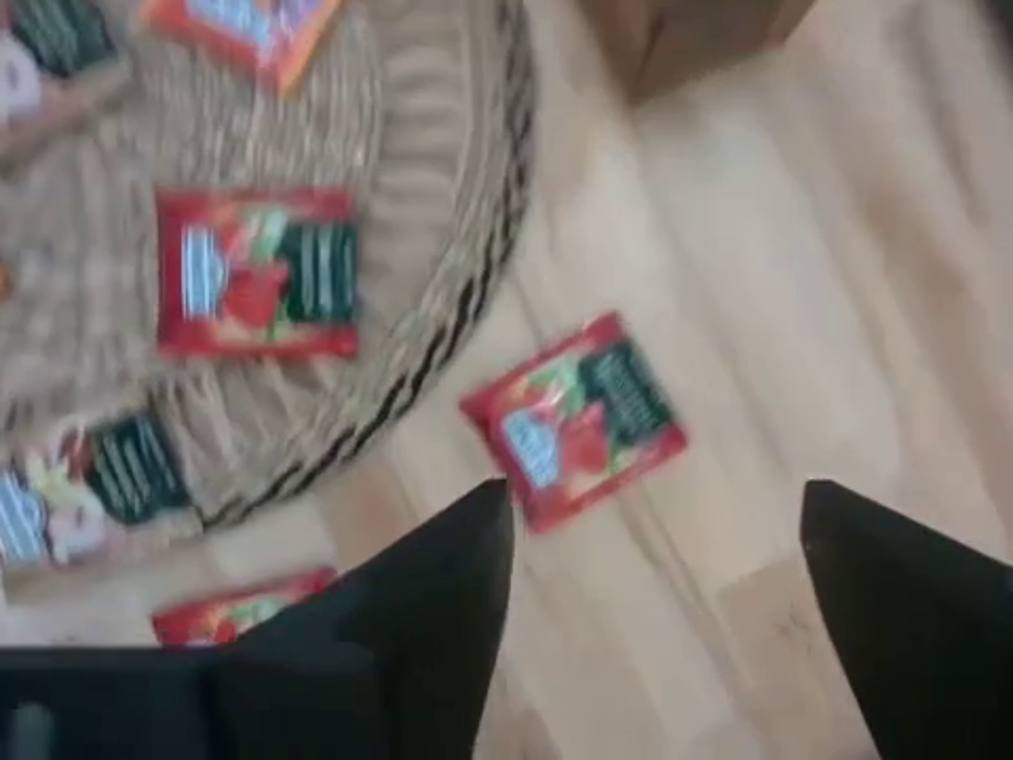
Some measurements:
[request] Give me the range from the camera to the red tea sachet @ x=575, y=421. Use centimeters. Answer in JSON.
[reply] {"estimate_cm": 28.4}
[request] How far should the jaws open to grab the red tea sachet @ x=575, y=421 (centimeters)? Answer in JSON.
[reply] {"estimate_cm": 7.2}
